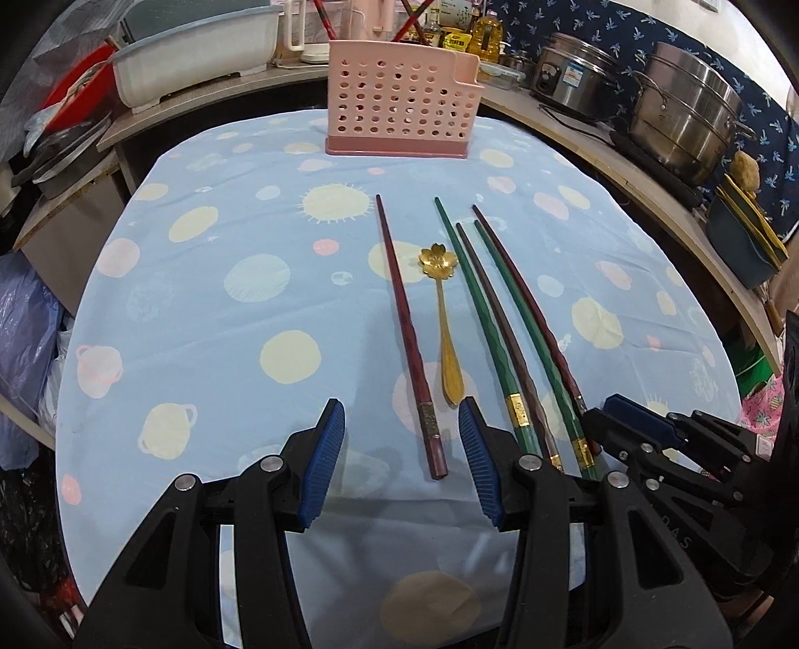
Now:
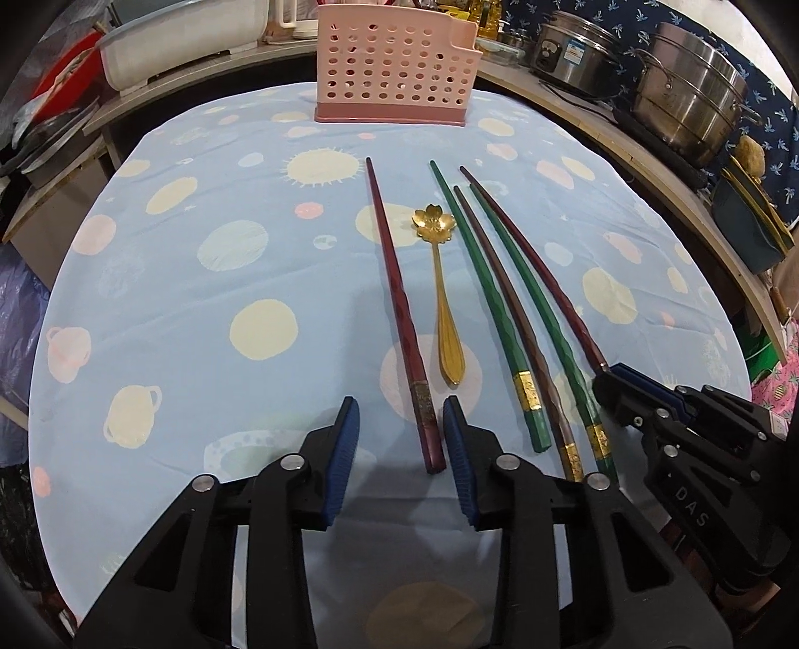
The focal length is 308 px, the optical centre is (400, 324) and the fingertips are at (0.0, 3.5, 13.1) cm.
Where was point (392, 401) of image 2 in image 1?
[403, 419]
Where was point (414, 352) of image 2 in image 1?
[421, 378]
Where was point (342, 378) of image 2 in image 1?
[361, 400]
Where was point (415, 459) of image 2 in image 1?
[422, 467]
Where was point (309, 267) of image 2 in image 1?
[329, 302]
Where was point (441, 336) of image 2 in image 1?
[444, 364]
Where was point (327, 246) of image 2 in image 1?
[343, 282]
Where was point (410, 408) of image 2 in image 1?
[418, 425]
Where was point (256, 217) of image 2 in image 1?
[277, 252]
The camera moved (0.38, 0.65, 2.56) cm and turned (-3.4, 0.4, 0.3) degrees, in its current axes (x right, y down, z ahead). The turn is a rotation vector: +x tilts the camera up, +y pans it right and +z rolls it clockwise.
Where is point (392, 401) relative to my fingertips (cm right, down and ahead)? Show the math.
In image 1: (403, 419)
Lens distortion: small
Without the rotation = (403, 419) rotated by (3.4, -0.4, -0.3) degrees = (401, 399)
Parallax in x = 401 − 392 = 9 px, too small to triangulate
Estimated depth ≈ 13.2 cm
Right of the camera = (x − centre x) × depth / focal length = (392 − 400) × 13.2 / 308 = -0.3 cm
Down from the camera = (y − centre y) × depth / focal length = (401 − 324) × 13.2 / 308 = 3.3 cm
From the fingertips = (right, down, depth) − fingertips = (-0.3, 3.3, 13.2) − (0.0, 3.5, 13.1) = (-0.3, -0.2, 0.1) cm
Is that point where the fingertips would close? yes
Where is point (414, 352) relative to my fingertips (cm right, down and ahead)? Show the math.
In image 1: (421, 378)
Lens distortion: small
Without the rotation = (421, 378) rotated by (3.4, -0.4, -0.3) degrees = (419, 359)
Parallax in y = 359 − 352 = 7 px, too small to triangulate
Estimated depth ≈ 14.4 cm
Right of the camera = (x − centre x) × depth / focal length = (414 − 400) × 14.4 / 308 = 0.7 cm
Down from the camera = (y − centre y) × depth / focal length = (352 − 324) × 14.4 / 308 = 1.3 cm
From the fingertips = (right, down, depth) − fingertips = (0.7, 1.3, 14.4) − (0.0, 3.5, 13.1) = (0.7, -2.2, 1.3) cm
Is that point where the fingertips would close? no
